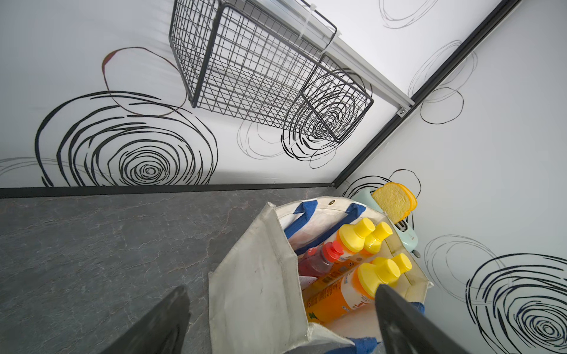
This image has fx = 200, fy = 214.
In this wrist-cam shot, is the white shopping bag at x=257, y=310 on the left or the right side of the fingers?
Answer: Left for the white shopping bag at x=257, y=310.
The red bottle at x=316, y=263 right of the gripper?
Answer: yes
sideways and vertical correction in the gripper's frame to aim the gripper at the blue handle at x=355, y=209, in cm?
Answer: To center the blue handle at x=355, y=209 on the tool axis, the gripper moves 14.9 cm to the right and 14.4 cm down.
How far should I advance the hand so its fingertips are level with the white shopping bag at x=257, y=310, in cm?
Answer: Around 9.4 cm forward.
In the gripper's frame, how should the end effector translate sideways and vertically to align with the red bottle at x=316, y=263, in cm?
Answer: To line the gripper up with the red bottle at x=316, y=263 in its own frame, it should move 6.1 cm to the right and 19.2 cm down.
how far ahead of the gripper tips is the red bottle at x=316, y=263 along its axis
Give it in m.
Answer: 0.185 m along the approach axis.
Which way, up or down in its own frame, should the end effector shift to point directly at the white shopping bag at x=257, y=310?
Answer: In the tool frame, pointing straight at the white shopping bag at x=257, y=310 requires the gripper to move down.
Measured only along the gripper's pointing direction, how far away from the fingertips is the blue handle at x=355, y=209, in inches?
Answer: Something like 10.6 in.
